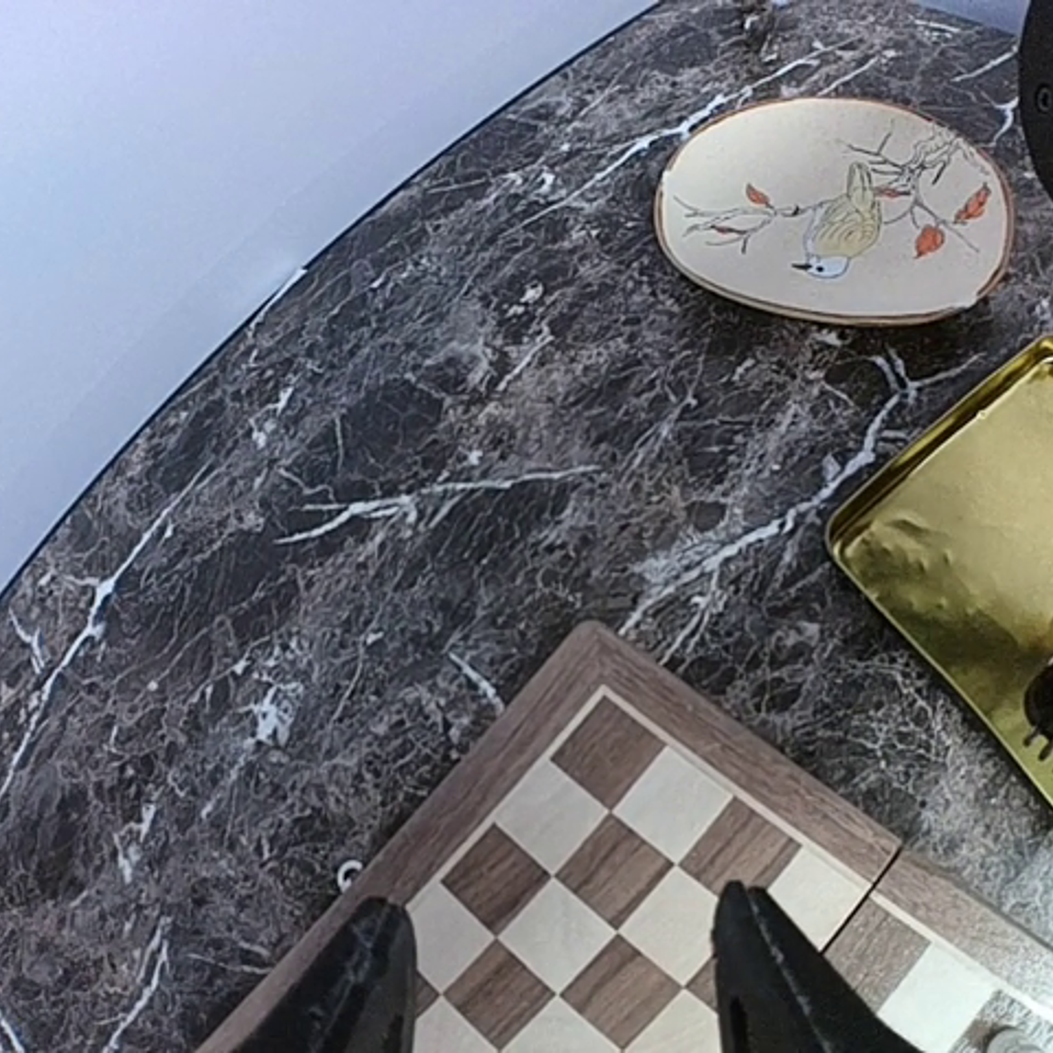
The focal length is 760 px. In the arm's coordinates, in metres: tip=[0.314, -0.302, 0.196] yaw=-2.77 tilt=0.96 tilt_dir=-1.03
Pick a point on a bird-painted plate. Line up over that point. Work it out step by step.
Bird-painted plate: at (830, 209)
Going straight down, the gripper lands at: (678, 921)
Gap right in the image ≈ 0.118 m
Gap up in the image ≈ 0.333 m
Image right, in the arm's axes = (cos(yaw), sin(yaw)) = (cos(-2.77), sin(-2.77)) = (-0.932, -0.363)
Image up, in the arm's axes = (-sin(yaw), cos(yaw)) = (0.363, -0.932)
Move = gap right × image right + gap up × image up = 0.118 × (-0.932, -0.363) + 0.333 × (0.363, -0.932) = (0.011, -0.353) m
Target = tip + move = (0.314, -0.302) + (0.011, -0.353) = (0.325, -0.655) m
Length of the move = √(0.011² + (-0.353)²) = 0.353 m
Lined up to begin with (within 0.02 m)? 0.353 ≥ 0.02, so no
